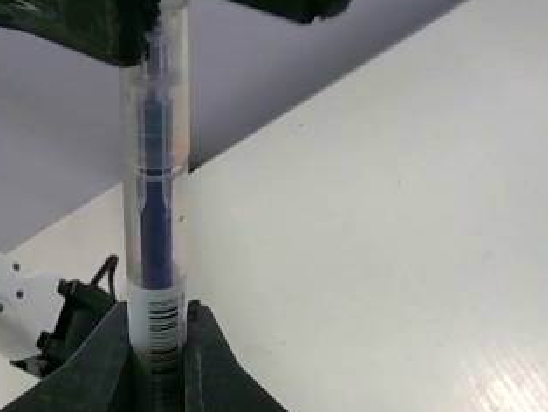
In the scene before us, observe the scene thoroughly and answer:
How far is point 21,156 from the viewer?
2.537 ft

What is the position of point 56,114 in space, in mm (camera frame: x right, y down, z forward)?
(-245, -103, 753)

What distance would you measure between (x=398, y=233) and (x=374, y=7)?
302 mm

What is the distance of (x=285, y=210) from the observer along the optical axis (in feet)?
2.275

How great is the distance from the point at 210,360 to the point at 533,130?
22.53 inches

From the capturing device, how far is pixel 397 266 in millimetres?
596

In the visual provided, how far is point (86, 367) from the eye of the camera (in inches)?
3.96

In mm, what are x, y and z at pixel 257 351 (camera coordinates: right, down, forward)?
(-16, 129, 604)

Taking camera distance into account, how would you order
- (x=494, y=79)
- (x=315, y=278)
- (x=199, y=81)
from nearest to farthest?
(x=315, y=278), (x=494, y=79), (x=199, y=81)

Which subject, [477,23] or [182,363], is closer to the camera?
[182,363]

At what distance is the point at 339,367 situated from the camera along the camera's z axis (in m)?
0.560

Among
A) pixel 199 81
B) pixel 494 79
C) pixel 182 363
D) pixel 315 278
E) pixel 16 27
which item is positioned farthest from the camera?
pixel 199 81

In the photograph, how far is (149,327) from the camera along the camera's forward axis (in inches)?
4.60

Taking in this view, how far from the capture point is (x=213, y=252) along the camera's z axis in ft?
2.303

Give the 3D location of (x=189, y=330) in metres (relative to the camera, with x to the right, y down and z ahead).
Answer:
(-0.015, 0.022, 0.120)

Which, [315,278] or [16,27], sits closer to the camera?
[16,27]

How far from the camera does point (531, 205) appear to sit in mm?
577

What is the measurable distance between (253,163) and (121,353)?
65.3cm

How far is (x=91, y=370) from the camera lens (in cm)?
9.9

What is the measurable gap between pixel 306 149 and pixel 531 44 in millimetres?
233

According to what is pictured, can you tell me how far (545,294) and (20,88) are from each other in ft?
1.794

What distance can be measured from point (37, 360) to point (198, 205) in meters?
0.295
